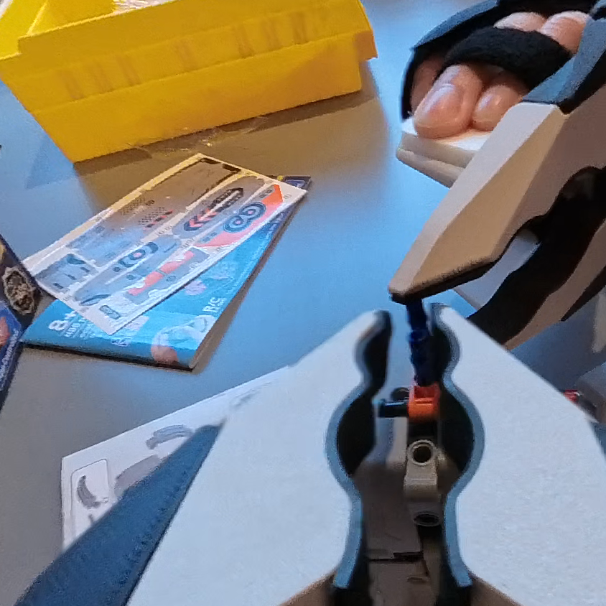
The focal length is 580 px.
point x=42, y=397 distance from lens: 36.3 cm.
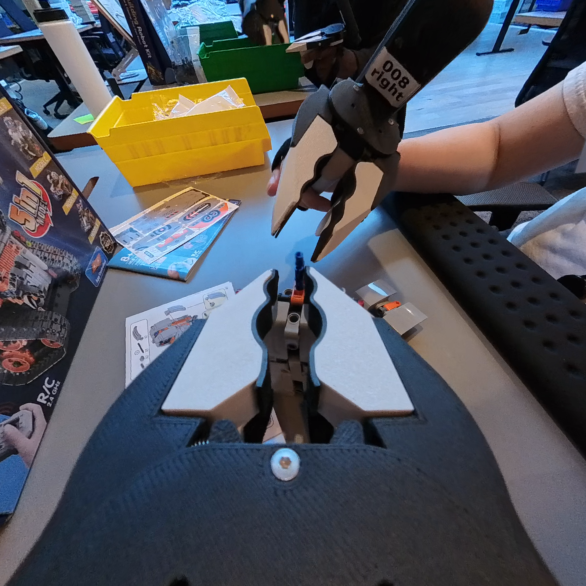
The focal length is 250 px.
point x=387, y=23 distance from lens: 74.5 cm.
